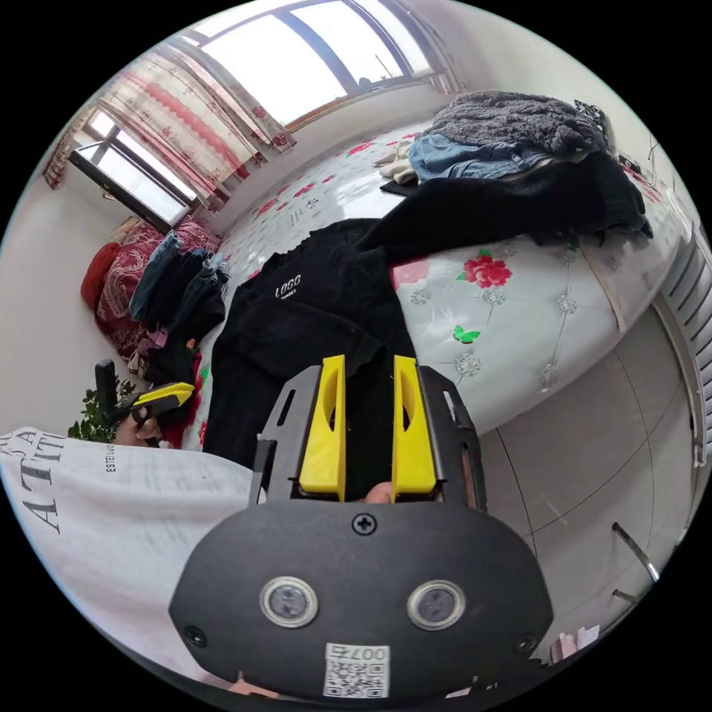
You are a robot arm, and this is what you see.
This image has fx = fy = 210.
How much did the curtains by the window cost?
I can't tell the price of the curtains from a photo.
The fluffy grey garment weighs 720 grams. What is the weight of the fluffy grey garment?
720 grams
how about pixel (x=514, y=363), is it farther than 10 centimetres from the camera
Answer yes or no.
Yes
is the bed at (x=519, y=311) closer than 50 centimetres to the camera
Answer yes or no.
Yes
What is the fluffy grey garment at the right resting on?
It is resting on top of a pile of other clothes, including a blue one.
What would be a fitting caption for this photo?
Gripper reaching toward clothes in a bedroom
